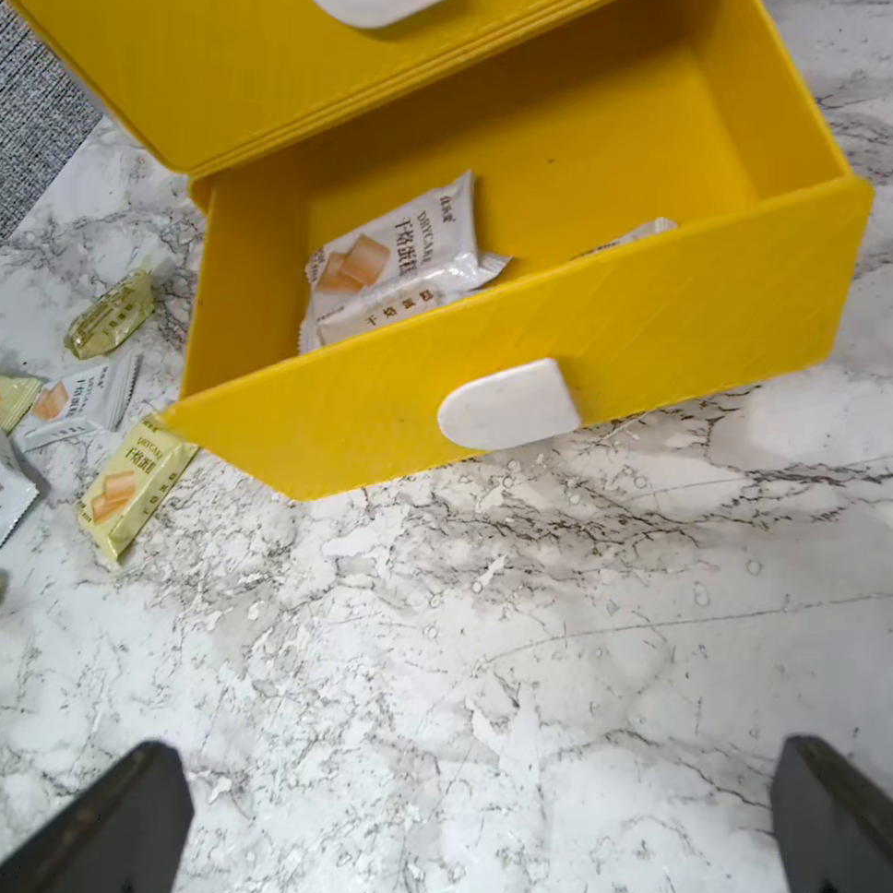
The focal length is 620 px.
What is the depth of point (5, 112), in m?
0.66
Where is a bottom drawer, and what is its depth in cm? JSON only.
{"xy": [706, 97], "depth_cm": 22.4}
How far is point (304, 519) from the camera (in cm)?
32.9
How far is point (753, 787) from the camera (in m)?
0.21
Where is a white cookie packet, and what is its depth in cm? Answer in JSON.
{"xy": [398, 267], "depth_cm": 23.8}
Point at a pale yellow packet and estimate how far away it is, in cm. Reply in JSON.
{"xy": [152, 455], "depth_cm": 37.3}
